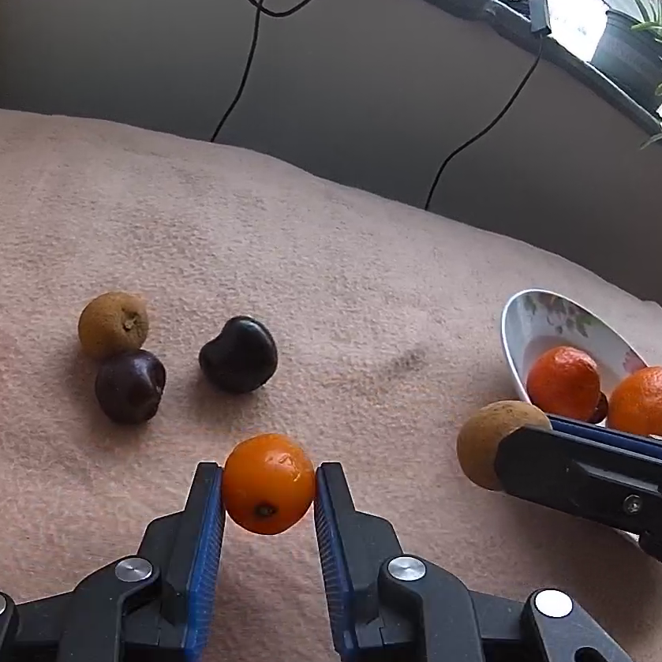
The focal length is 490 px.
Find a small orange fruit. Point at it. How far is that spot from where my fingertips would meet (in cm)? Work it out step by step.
Where the fingertips would meet: at (269, 479), depth ≈ 13.1 cm
Small orange fruit: at (268, 474), depth ≈ 11.1 cm
Forward = object depth − fingertip depth = 11.1 − 13.1 = -2.0 cm
Right of the fingertips ≈ 0.0 cm
Down from the fingertips ≈ -0.6 cm
Distance = √(forward² + right² + down²) = √((-2.0)² + 0.0² + (-0.6)²) = 2.1 cm
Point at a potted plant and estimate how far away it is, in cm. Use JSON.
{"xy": [627, 57], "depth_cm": 42.3}
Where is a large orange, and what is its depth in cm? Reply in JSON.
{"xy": [654, 402], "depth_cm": 19.1}
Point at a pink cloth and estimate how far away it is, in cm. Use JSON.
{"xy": [387, 353], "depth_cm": 21.7}
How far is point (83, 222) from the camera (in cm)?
21.4
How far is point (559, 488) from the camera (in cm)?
10.0
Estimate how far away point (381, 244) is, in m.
0.29
